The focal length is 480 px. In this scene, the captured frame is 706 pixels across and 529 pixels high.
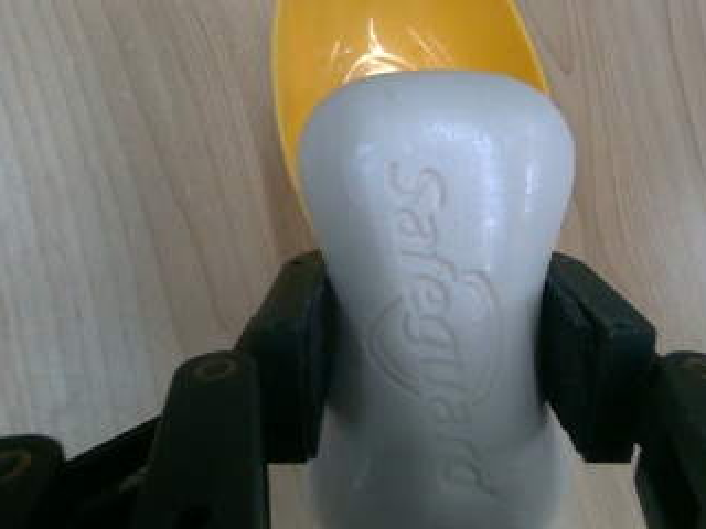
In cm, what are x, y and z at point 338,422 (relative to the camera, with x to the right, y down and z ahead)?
(-0.2, 2.8, 8.5)

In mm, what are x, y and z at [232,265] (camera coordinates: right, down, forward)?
(-44, 0, 182)

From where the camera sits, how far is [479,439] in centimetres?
7.5

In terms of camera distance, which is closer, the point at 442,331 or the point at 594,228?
the point at 442,331

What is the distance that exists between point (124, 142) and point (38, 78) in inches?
1.48

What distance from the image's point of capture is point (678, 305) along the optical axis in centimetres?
18.7

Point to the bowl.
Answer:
(411, 51)

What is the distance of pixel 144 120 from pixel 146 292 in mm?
63

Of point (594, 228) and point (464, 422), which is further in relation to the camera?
point (594, 228)

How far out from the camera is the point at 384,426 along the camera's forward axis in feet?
0.26

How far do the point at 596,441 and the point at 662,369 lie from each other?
15mm

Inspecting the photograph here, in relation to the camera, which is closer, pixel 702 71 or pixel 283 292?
pixel 283 292

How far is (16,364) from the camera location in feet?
0.59

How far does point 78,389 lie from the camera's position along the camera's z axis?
0.18 metres

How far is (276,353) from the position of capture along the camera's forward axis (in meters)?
0.07

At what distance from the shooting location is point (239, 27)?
184mm

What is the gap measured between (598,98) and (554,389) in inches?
6.16

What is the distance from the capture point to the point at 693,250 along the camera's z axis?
0.618 feet
